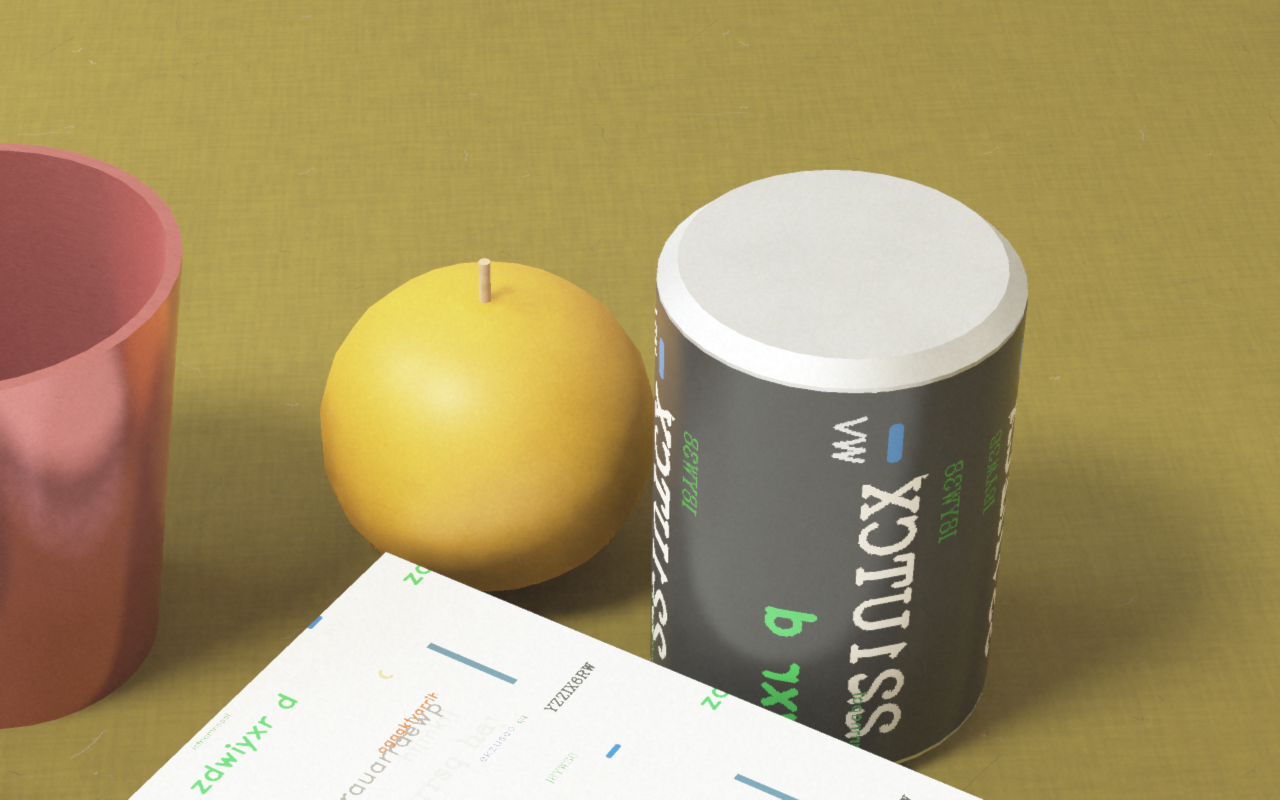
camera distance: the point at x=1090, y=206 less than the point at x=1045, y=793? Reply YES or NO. NO.
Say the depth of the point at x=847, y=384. 56.1 cm.
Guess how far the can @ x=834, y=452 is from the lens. 57.0 cm.
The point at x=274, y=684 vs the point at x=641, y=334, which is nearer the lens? The point at x=274, y=684.
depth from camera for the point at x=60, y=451 58.6 cm.
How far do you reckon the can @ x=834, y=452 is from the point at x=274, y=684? 12.8 cm.
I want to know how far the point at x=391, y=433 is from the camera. 63.4 cm.
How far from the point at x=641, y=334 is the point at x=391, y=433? 13.3 cm.
